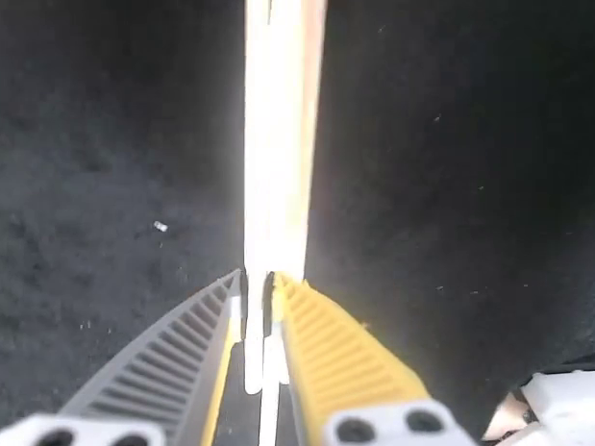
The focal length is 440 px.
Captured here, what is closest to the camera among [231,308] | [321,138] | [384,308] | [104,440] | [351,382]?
[104,440]

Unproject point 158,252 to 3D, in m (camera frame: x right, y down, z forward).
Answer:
(-0.049, 0.010, 0.152)

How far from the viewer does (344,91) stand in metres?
0.131

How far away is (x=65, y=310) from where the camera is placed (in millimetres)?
162

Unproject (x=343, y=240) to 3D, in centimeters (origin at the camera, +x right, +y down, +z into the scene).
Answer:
(1.6, 0.6, 15.0)

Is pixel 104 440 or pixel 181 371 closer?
pixel 104 440

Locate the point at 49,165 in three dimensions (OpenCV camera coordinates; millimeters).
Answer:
(-80, -18, 140)

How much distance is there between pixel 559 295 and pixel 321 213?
91 millimetres

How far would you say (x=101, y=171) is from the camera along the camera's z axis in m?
0.140

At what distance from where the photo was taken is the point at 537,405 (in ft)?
0.559

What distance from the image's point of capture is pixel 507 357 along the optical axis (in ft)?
0.556

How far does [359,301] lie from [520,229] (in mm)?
59

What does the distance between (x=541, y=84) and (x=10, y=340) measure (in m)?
0.205

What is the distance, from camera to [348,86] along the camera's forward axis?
130 millimetres

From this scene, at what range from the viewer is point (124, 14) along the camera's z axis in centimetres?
12.2

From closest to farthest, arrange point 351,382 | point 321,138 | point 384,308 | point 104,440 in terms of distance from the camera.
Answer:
point 104,440 < point 351,382 < point 321,138 < point 384,308

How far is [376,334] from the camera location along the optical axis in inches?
6.52

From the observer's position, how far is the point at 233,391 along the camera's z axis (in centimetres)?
17.6

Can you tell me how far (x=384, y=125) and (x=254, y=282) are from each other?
0.204 feet

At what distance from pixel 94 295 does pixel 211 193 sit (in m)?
0.060

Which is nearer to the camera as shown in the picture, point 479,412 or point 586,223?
point 586,223

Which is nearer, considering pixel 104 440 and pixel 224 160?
pixel 104 440

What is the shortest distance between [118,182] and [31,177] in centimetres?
2.8
